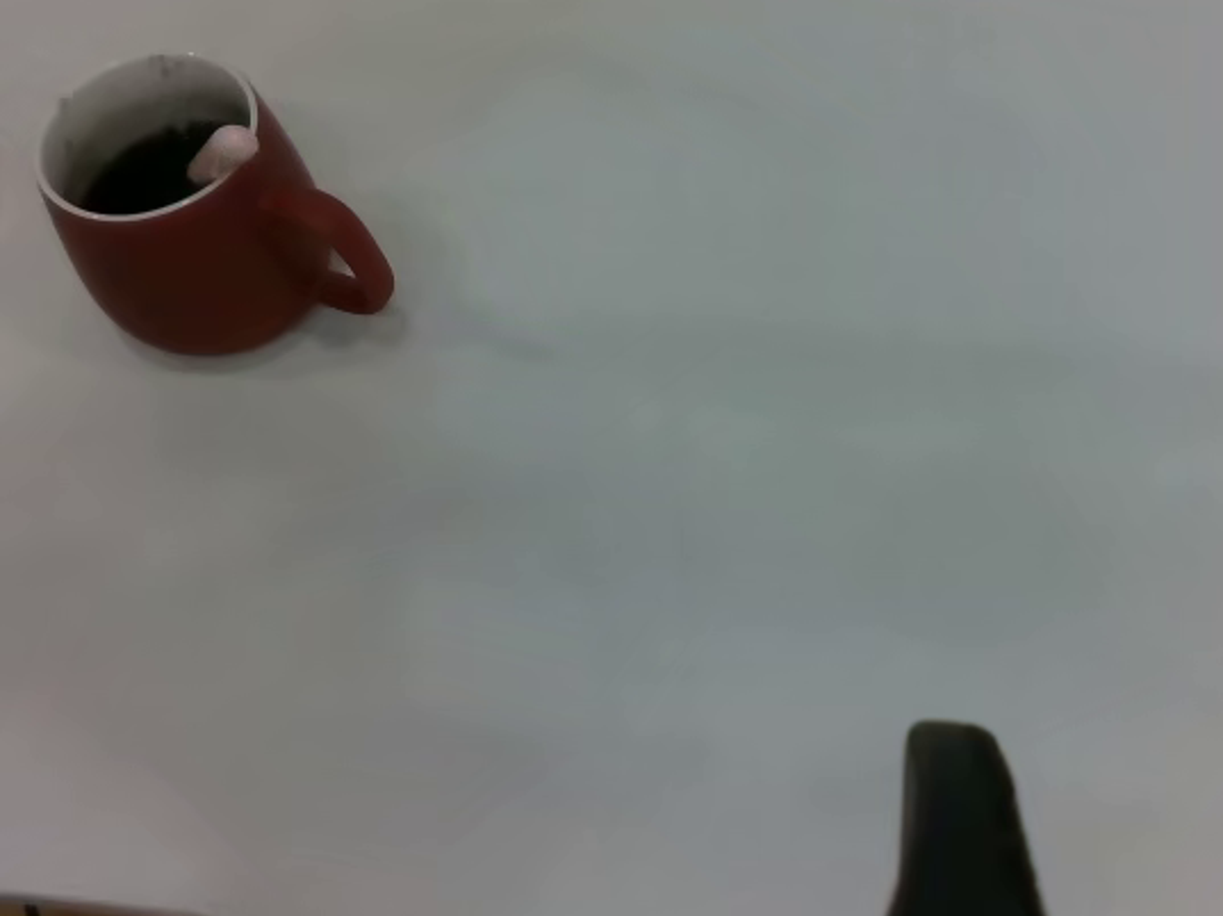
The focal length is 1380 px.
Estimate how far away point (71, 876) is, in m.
0.46
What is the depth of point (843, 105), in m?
0.62
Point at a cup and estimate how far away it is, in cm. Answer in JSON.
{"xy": [194, 222], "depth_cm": 49.5}
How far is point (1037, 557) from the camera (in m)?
0.52
